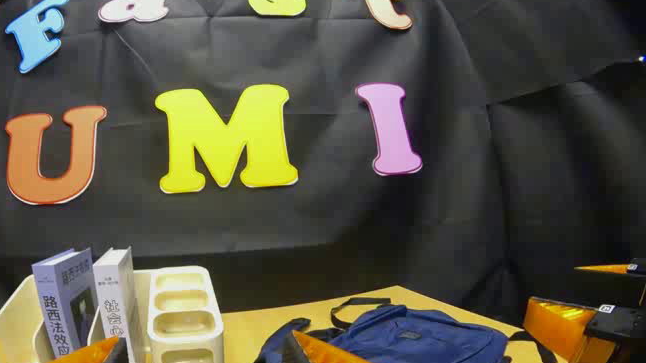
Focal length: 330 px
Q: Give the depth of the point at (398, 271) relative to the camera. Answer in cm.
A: ~87.6 cm.
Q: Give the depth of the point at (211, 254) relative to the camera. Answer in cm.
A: ~70.0 cm.
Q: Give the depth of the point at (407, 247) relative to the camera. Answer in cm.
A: ~86.7 cm.
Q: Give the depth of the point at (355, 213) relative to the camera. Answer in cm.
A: ~82.9 cm.
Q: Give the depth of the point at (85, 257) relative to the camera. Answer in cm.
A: ~37.3 cm.
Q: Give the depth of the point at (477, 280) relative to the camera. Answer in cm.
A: ~75.5 cm.
